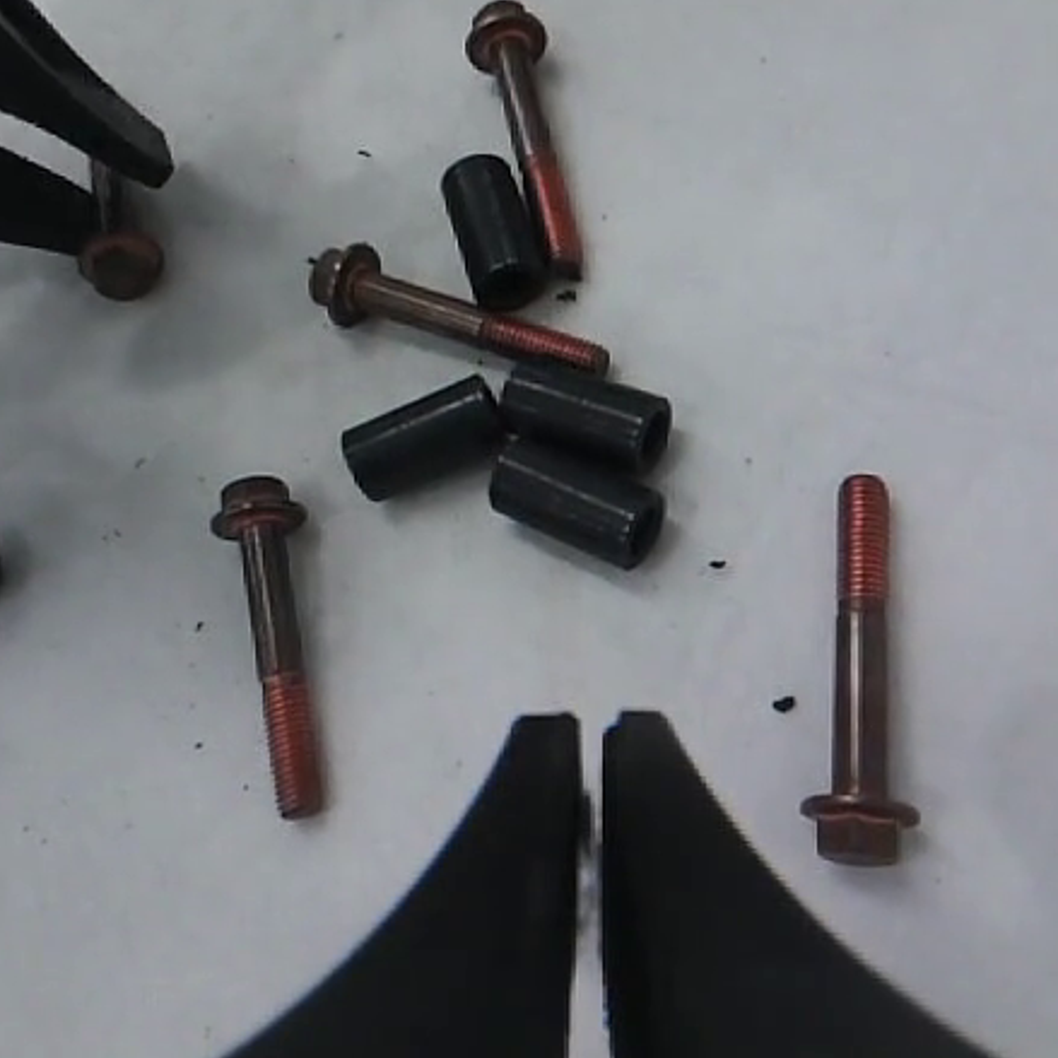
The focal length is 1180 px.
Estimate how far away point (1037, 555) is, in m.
0.233
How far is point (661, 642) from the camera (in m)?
0.245
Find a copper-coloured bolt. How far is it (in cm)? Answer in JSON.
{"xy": [256, 519], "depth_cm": 26.7}
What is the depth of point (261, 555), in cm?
26.5
